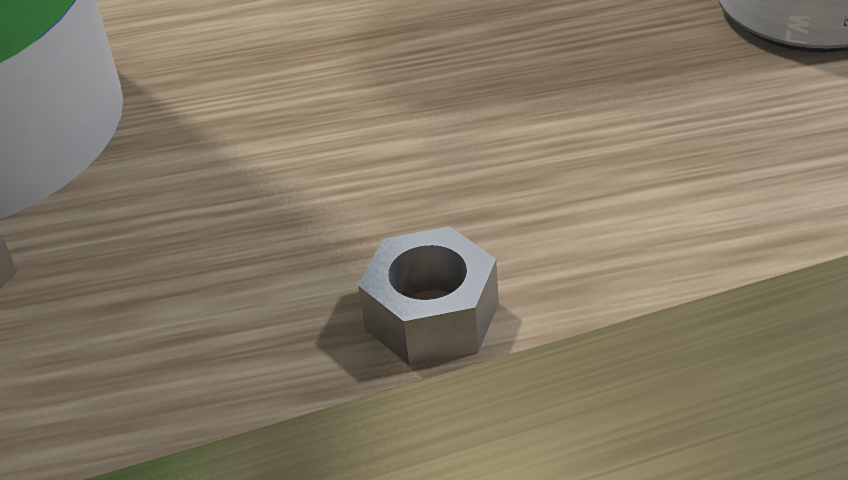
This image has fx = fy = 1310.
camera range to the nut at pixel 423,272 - 0.285m
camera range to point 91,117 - 0.329m
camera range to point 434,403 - 0.250m
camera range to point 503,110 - 0.336m
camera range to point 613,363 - 0.253m
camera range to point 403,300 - 0.268m
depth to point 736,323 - 0.259m
